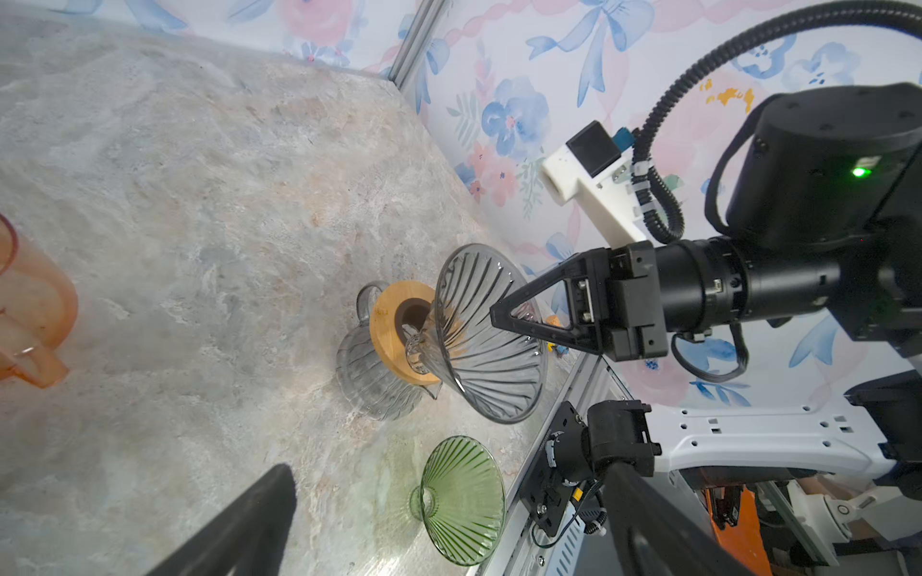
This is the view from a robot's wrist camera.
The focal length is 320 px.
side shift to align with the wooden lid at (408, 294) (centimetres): 4 left
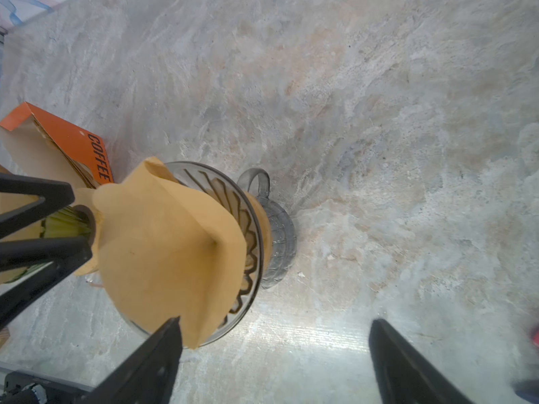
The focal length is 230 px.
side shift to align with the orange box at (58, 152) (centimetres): 32 left
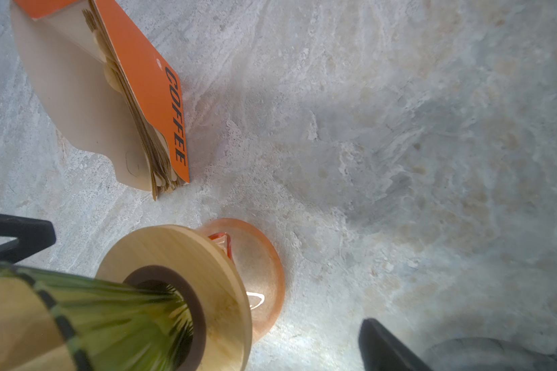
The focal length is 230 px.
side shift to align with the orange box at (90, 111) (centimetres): 13 left
